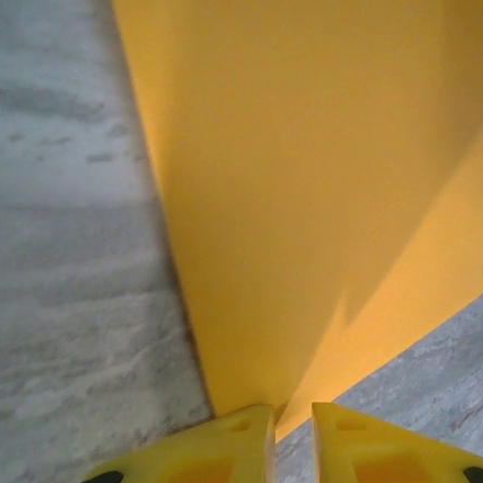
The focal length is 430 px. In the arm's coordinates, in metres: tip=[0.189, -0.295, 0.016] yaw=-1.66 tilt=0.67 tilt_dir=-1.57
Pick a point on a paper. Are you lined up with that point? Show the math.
Paper: at (323, 187)
Where the gripper would land if it went straight down: (277, 414)
Error right in the picture ≈ 0.012 m
Error up in the picture ≈ 0.050 m
Picture right, in the arm's axes = (cos(yaw), sin(yaw)) = (cos(-1.66), sin(-1.66)) = (-0.089, -0.996)
Picture up, in the arm's axes = (-sin(yaw), cos(yaw)) = (0.996, -0.089)
Move = error right × picture right + error up × picture up = 0.012 × (-0.089, -0.996) + 0.050 × (0.996, -0.089) = (0.049, -0.016) m
New position = tip + move = (0.189, -0.295) + (0.049, -0.016) = (0.238, -0.311) m
Distance to move = √(0.049² + (-0.016)²) = 0.052 m
Lined up (within 0.02 m)? 0.052 ≥ 0.02, so no
